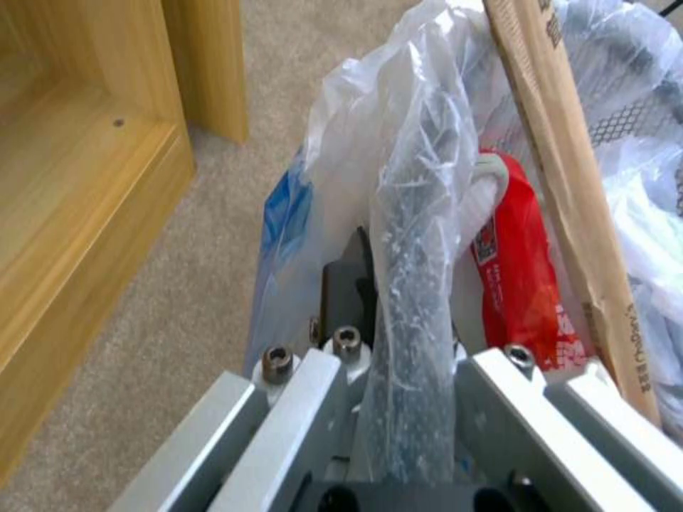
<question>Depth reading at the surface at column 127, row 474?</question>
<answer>From where the picture was taken, the surface at column 127, row 474 is about 14.8 inches away.</answer>
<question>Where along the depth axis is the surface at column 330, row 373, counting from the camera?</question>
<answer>In this image, the depth of the surface at column 330, row 373 is roughly 3.4 inches.</answer>
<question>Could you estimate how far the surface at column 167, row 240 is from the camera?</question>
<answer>The surface at column 167, row 240 sits 20.2 inches from the camera.</answer>
